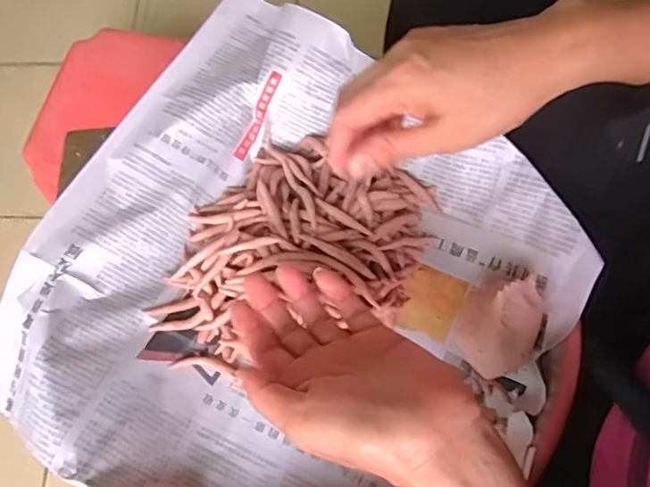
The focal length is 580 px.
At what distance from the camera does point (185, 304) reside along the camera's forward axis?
424mm

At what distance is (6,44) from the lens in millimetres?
1104

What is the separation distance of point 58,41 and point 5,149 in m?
0.26

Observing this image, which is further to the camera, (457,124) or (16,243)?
(16,243)

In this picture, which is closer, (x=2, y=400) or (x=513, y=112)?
(x=513, y=112)

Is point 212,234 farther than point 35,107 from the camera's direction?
No

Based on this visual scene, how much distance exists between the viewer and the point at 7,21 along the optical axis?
3.750 feet

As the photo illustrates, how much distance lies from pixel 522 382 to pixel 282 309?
17.6 centimetres

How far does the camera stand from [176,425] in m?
0.39

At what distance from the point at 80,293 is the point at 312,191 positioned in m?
0.18

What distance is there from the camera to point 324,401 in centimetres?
27.4

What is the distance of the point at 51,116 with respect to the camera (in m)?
0.80

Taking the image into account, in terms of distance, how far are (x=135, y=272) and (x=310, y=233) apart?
0.14 meters

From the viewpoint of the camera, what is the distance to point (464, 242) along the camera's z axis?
16.83 inches

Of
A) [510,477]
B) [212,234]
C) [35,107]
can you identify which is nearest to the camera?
[510,477]

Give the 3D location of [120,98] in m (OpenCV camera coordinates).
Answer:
(-0.290, -0.207, 0.819)

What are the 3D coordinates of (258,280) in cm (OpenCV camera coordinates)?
(-4.2, 2.3, 36.1)

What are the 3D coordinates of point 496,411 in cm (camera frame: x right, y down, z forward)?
(11.6, 11.4, 39.0)

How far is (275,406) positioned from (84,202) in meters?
0.23

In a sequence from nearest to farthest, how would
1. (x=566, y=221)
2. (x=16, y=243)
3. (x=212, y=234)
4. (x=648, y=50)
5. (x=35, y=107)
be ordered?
(x=648, y=50)
(x=566, y=221)
(x=212, y=234)
(x=16, y=243)
(x=35, y=107)

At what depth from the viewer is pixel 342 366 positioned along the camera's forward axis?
30.8cm

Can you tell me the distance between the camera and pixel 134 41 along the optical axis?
0.82 m

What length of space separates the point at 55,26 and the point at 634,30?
3.760ft
